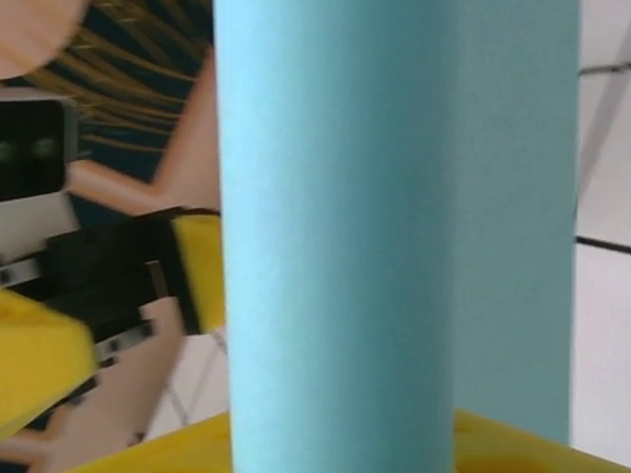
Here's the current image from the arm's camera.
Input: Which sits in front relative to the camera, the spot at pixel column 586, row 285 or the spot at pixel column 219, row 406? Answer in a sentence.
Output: That would be the spot at pixel column 586, row 285.
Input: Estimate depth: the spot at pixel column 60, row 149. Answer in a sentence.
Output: I'd say 24.5 cm.
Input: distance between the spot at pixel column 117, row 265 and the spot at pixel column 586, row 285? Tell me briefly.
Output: Best guess: 22.6 cm.
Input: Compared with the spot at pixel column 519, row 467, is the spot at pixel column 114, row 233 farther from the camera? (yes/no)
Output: Yes
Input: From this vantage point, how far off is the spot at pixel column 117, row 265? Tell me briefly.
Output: Somewhere near 26.6 cm.
